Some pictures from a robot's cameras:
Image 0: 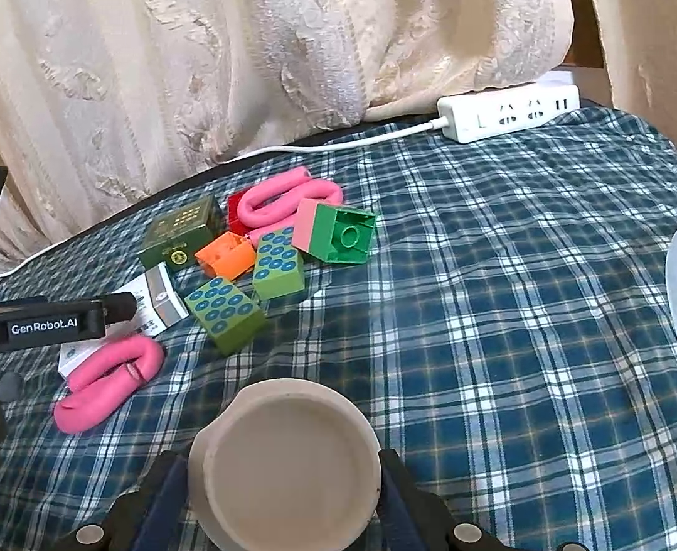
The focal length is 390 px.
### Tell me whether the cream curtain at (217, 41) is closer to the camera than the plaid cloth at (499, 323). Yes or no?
No

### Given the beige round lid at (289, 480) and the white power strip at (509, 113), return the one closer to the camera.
The beige round lid

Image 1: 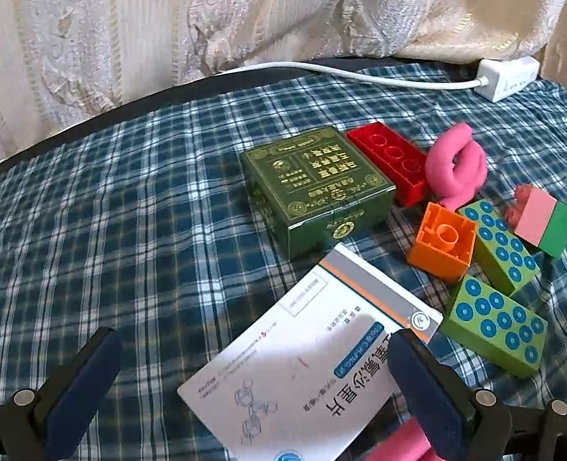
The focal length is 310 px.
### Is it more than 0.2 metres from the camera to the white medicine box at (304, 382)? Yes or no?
No

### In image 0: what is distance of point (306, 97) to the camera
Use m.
0.411 metres

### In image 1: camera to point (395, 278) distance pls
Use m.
0.159 metres

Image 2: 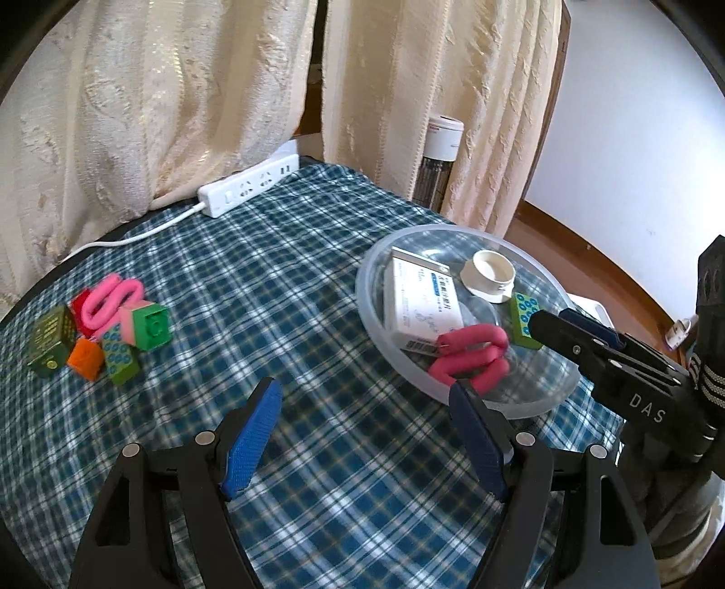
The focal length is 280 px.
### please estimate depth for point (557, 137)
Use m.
1.562 metres

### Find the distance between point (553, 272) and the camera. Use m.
1.659 metres

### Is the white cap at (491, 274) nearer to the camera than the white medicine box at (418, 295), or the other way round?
The white medicine box

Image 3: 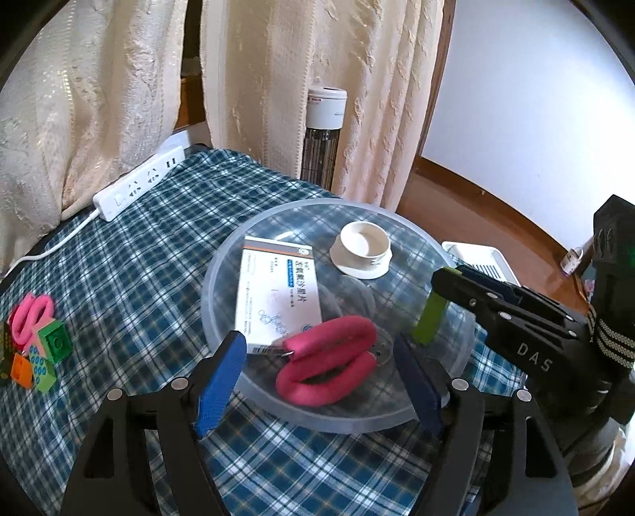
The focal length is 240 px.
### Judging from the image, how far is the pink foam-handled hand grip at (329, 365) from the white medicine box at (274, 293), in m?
0.066 metres

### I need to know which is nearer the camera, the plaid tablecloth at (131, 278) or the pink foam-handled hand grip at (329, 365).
The pink foam-handled hand grip

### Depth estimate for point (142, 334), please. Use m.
0.168 metres

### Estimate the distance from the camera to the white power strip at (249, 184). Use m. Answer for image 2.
0.363 metres

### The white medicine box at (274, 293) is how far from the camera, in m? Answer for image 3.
0.180 metres

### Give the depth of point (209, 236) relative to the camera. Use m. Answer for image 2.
0.310 metres

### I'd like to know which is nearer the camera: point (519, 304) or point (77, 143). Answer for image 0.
Point (519, 304)

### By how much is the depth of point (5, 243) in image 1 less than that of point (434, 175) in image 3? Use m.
2.005 metres

